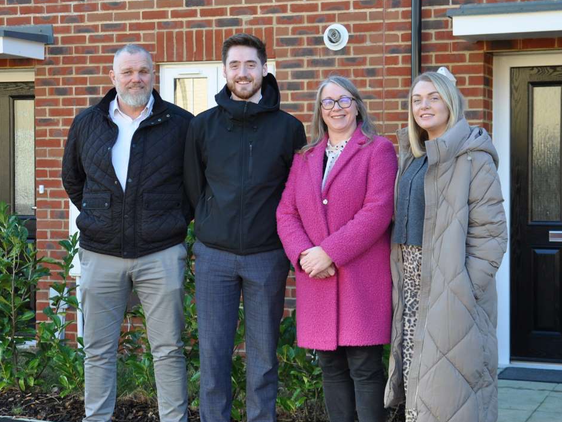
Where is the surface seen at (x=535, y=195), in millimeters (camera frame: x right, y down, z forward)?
(1827, -112, 6016)

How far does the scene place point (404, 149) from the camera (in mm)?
3661

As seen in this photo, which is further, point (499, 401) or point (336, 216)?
point (499, 401)

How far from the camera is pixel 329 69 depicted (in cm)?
597

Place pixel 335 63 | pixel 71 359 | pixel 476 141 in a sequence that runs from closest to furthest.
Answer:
1. pixel 476 141
2. pixel 71 359
3. pixel 335 63

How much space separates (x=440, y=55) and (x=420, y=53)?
0.14 m

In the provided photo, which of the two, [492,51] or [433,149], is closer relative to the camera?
[433,149]

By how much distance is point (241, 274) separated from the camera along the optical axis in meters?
3.79

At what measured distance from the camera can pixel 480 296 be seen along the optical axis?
341 centimetres

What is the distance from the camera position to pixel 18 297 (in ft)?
17.6

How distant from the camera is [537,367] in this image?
6.05 m

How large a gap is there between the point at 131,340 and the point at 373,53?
2.58 m

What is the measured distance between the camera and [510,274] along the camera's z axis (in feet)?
19.9

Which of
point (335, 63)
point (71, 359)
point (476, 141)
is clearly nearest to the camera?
point (476, 141)

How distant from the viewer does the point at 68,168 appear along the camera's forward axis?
4.23 metres

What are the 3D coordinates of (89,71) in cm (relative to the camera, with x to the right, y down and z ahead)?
(-148, -108, 645)

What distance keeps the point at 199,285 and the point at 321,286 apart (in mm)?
589

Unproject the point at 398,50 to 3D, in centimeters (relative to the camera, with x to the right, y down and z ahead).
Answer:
(82, -111, 582)

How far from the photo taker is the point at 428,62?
5.78m

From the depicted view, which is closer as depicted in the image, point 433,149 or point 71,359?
point 433,149

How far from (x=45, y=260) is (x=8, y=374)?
739 millimetres

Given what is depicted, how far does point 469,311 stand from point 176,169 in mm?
1539

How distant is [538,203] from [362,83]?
1.53 meters
